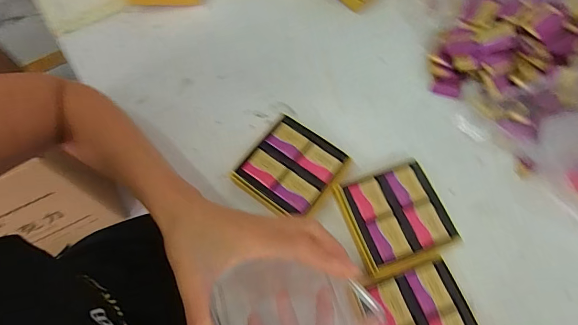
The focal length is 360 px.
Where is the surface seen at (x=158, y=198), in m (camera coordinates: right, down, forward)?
(-0.112, 0.031, 0.307)

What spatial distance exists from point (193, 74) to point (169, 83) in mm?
33

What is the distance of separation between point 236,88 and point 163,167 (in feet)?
0.561

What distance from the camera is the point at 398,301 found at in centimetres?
32.8

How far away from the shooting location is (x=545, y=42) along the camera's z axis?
1.457 feet

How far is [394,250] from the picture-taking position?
349 mm

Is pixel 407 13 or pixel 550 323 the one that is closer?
pixel 550 323

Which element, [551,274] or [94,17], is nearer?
[551,274]

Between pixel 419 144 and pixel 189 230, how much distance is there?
281mm

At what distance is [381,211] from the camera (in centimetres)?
36.5

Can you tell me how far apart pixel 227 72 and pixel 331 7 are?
0.179 metres

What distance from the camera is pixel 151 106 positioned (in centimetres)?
45.1

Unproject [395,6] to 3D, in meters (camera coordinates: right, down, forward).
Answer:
(0.149, -0.218, 0.500)

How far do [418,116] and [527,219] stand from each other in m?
0.163

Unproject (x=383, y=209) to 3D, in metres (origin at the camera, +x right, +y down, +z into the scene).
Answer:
(0.098, 0.048, 0.367)

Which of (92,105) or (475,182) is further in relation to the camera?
(475,182)

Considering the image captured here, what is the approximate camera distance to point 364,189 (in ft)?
1.233

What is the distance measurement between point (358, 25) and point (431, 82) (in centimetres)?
13.2

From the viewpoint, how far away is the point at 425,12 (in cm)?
49.1

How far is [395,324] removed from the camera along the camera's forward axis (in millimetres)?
318

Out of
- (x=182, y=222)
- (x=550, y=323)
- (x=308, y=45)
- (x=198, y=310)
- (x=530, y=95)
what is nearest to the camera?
(x=198, y=310)

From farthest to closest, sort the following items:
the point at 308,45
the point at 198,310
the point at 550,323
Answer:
1. the point at 308,45
2. the point at 550,323
3. the point at 198,310

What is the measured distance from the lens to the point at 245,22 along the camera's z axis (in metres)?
0.503
